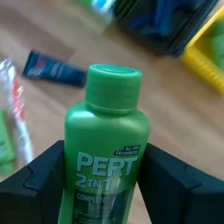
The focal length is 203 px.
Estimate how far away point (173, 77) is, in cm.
32.1
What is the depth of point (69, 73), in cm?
29.8
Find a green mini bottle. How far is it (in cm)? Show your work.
Location: (104, 155)
Endpoints: (65, 142), (145, 148)
Size in the image = √((145 - 65)² + (148 - 142)²) = 80 px
True size ≈ 3.3 cm
Distance = focal length · true size / size in the image = 203 · 3.3 / 80 = 8.4 cm
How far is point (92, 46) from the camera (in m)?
0.325
